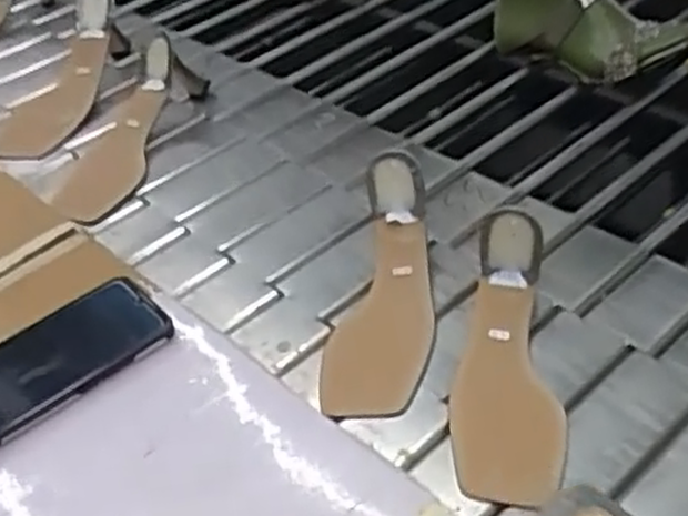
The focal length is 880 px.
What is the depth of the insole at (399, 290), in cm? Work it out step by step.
Edge pixels: (408, 153), (342, 420)
Real size ≈ 20.9 cm
Size in the image = √((408 - 342)² + (420 - 153)²) = 275 px
Distance from the camera = focal length · real size / size in the image = 880 · 20.9 / 275 = 66.9 cm
